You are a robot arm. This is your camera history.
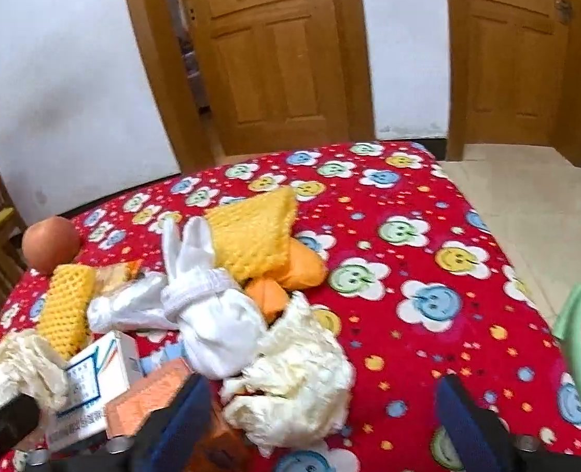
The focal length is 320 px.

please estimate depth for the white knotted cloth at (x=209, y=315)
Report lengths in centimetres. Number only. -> 14.0
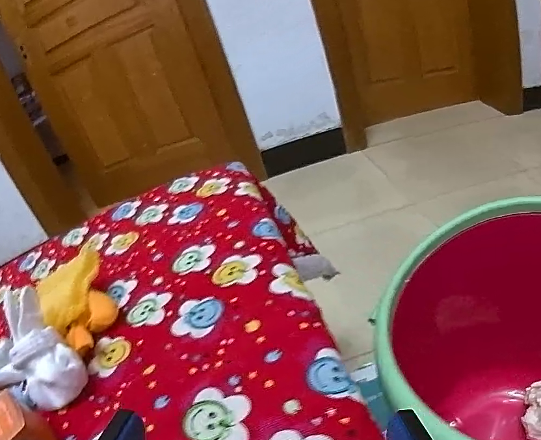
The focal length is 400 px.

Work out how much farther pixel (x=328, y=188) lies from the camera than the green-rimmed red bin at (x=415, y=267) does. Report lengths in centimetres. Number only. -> 118.8
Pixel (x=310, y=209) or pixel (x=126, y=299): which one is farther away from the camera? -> pixel (x=310, y=209)
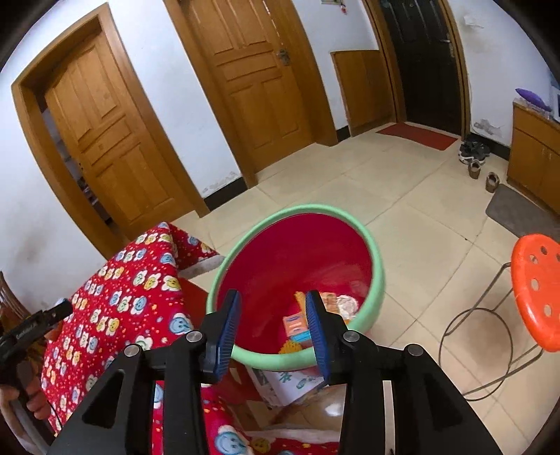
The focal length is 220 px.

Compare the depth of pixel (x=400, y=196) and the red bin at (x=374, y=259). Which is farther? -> pixel (x=400, y=196)
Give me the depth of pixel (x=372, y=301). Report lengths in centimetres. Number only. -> 19.5
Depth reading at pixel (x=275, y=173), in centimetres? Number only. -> 174.9
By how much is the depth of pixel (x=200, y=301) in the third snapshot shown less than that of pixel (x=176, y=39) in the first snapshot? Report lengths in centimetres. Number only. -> 95.4
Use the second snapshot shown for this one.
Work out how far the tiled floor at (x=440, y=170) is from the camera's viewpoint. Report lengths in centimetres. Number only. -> 140.9
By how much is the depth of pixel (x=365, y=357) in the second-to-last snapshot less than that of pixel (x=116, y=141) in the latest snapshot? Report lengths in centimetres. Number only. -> 38.4
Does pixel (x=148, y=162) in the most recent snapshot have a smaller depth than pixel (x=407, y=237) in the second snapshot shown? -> No.
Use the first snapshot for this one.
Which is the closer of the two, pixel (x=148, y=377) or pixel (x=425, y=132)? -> pixel (x=148, y=377)
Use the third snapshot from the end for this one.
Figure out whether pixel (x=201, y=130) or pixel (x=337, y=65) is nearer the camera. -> pixel (x=337, y=65)
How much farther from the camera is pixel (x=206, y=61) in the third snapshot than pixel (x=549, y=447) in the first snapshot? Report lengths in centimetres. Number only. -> 108.8
